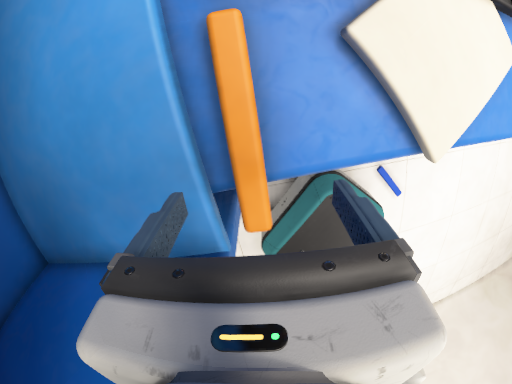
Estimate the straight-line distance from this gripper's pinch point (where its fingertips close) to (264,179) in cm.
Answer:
7.7

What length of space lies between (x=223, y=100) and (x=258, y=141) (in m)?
0.053

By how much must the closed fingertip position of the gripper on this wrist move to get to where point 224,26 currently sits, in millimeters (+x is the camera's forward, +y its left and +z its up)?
(2, 30, 156)

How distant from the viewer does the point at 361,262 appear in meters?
0.067

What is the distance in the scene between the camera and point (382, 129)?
23.0cm

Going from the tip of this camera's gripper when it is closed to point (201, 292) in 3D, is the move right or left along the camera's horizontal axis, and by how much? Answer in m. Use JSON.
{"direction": "left", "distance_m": 0.018}

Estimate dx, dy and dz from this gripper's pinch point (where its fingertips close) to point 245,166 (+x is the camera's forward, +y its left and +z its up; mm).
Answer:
(65, 12, 30)

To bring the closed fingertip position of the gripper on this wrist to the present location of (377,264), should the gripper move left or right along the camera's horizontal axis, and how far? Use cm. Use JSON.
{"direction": "right", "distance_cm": 3.9}

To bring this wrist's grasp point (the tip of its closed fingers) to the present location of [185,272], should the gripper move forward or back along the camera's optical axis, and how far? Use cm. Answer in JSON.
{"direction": "back", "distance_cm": 9.3}

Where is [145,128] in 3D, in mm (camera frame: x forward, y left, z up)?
(203, 112, 64)

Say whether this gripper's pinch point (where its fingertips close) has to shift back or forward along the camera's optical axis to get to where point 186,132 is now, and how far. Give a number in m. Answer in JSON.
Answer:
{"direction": "forward", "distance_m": 0.047}

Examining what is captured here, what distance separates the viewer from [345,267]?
2.60 inches

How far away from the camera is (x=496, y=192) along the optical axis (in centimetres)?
109.2

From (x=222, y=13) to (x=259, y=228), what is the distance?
0.235 metres

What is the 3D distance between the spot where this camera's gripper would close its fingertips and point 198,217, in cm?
11.2

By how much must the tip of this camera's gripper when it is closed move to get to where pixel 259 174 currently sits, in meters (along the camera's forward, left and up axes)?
(0.070, -0.002, 0.022)

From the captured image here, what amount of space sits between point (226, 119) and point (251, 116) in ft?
0.080

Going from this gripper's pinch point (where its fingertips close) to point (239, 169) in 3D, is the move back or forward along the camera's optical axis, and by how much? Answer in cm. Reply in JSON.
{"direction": "forward", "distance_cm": 6.7}

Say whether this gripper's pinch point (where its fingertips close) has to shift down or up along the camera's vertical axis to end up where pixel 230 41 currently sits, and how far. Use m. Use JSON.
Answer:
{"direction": "up", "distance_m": 0.142}

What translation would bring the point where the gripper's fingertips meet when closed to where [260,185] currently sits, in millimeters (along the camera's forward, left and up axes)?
(75, -3, 11)
